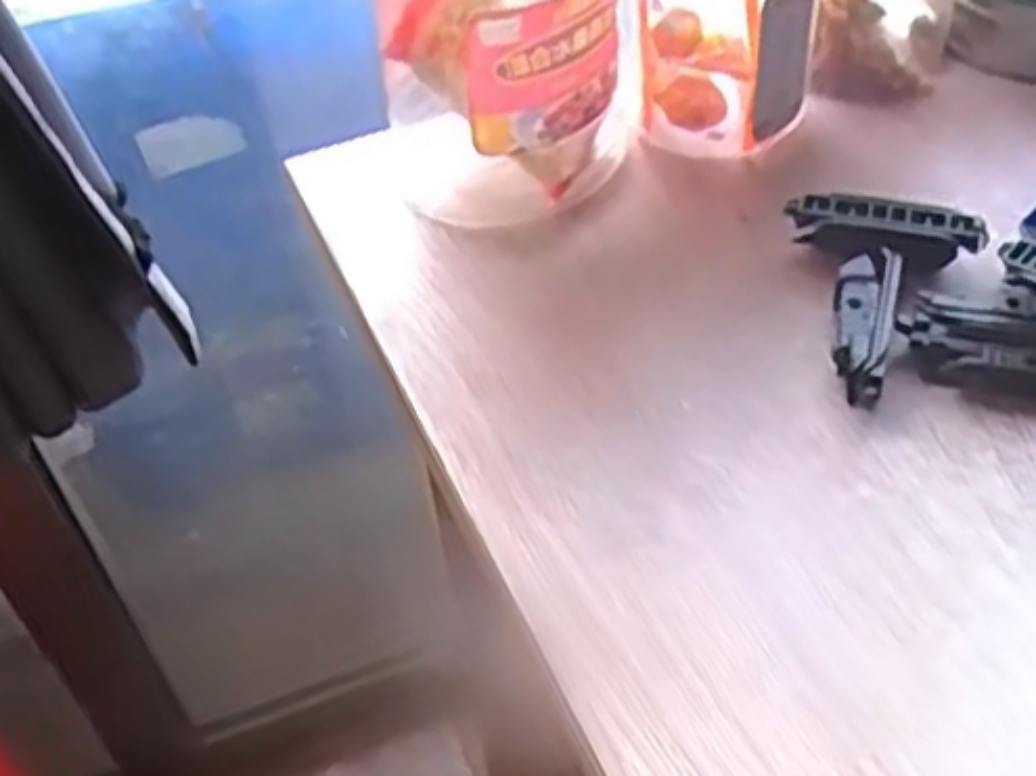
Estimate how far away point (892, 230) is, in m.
0.508
